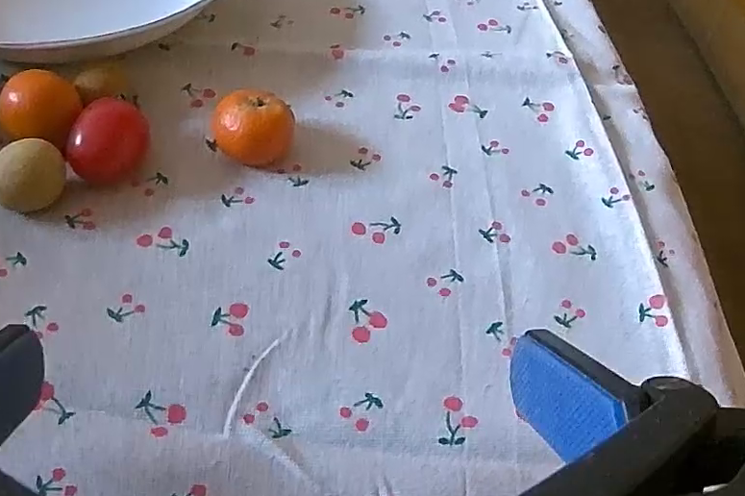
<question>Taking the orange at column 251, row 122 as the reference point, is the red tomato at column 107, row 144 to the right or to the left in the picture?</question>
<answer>Left.</answer>
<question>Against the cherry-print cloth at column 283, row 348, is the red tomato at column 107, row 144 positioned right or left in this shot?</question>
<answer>Left.</answer>
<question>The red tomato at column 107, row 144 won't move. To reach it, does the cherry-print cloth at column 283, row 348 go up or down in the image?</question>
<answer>Up.</answer>
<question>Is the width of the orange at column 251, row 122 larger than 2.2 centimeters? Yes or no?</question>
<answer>Yes.</answer>
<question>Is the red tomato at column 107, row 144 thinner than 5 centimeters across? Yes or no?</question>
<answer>Yes.</answer>
